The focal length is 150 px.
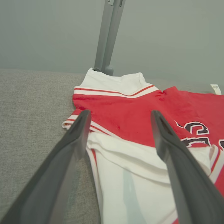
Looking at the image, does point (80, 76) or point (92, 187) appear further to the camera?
point (80, 76)

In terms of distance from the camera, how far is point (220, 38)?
0.685 meters

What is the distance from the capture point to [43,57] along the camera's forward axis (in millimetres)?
533

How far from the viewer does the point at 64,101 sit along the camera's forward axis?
221 millimetres

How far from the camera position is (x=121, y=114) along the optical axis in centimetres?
21.4

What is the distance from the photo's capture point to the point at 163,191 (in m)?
0.141

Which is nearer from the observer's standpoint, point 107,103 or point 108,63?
point 107,103

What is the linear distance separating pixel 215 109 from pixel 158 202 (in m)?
0.255

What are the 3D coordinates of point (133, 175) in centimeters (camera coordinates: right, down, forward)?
(2.1, 6.0, 14.7)

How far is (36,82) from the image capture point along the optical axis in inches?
9.76

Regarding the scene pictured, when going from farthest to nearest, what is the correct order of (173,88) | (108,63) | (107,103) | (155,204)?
(108,63)
(173,88)
(107,103)
(155,204)

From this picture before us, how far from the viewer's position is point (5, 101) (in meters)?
0.197

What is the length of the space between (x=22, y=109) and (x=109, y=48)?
47.9cm

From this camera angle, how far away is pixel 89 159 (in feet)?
0.522

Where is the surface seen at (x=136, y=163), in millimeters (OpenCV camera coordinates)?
(24, 52, 151)

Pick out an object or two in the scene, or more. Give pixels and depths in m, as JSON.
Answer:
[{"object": "grey upright post", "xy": [108, 34], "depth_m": 0.550}]

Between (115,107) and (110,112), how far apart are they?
0.049 ft

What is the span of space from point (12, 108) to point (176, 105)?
0.245 meters
